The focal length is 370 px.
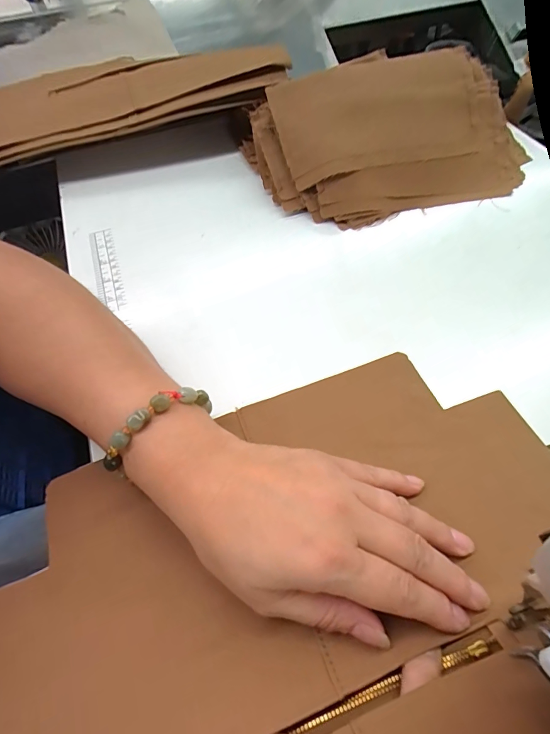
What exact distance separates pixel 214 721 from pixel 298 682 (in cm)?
4.1

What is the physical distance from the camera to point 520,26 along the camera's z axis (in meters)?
0.708

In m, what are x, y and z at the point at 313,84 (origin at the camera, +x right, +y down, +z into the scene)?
(0.037, -0.277, 0.363)

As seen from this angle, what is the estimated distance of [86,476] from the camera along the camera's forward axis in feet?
0.814

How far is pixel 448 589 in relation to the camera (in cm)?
18.7

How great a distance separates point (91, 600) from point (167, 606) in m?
0.043

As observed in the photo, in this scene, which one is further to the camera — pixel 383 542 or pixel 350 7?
pixel 350 7

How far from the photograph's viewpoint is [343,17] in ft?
2.579

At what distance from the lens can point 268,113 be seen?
0.378 metres

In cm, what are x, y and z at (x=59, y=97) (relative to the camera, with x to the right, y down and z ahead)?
(-24.3, -30.5, 41.9)

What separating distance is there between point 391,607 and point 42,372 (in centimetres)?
22.3

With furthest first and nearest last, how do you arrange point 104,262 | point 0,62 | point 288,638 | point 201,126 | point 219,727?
point 0,62 > point 201,126 > point 104,262 > point 288,638 > point 219,727

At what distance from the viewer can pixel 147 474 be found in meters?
0.201

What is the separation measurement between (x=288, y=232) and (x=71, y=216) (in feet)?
0.750

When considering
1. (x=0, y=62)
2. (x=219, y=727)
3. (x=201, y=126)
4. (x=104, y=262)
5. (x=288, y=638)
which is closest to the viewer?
(x=219, y=727)

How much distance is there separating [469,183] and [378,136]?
11.0 cm

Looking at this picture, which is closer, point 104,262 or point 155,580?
point 155,580

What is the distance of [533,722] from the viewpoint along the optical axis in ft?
0.507

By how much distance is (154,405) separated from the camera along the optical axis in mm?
209

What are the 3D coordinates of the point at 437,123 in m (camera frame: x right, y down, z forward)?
(0.163, -0.243, 0.371)

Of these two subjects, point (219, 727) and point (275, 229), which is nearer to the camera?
point (219, 727)

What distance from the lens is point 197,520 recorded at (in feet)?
0.627

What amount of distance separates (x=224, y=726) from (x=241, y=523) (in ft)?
0.287
